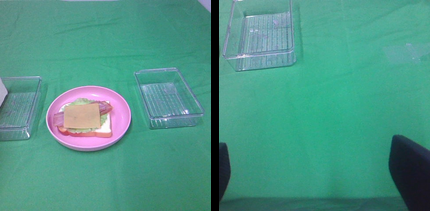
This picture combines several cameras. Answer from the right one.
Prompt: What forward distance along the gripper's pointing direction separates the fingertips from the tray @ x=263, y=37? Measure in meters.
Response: 0.403m from the fingertips.

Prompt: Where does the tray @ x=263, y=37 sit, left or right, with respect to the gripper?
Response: left

